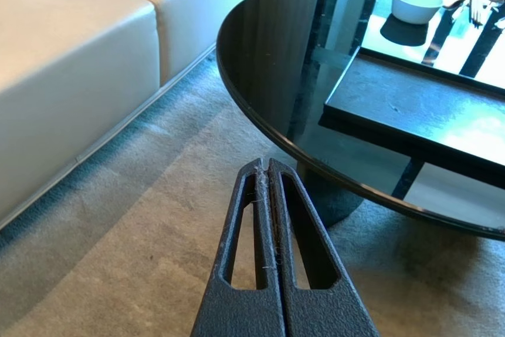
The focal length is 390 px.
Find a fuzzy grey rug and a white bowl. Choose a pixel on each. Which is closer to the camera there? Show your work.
Fuzzy grey rug: at (61, 310), depth ≈ 84.3 cm
White bowl: at (416, 3), depth ≈ 96.8 cm
Comparison: 84.3 < 96.8
Answer: fuzzy grey rug
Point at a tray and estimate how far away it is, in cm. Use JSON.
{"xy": [453, 121], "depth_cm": 64.2}
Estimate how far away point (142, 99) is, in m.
1.137
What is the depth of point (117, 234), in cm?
98.9
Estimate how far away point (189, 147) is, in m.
1.239
